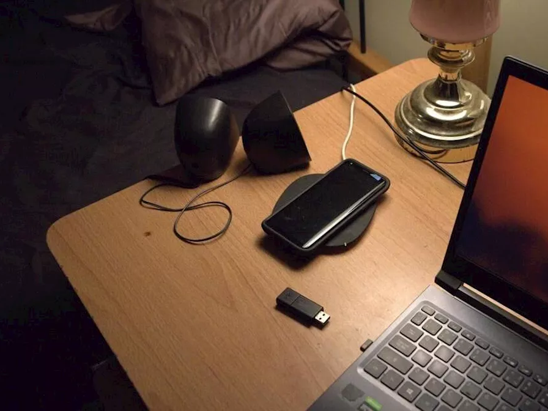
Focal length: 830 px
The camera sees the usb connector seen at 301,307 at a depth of 845 mm.
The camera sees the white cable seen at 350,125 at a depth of 1064 mm.
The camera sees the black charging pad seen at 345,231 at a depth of 914 mm.
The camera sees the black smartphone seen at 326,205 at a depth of 925 mm.
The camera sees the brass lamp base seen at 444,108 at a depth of 1041 mm.
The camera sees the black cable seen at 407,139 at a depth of 1035 mm.
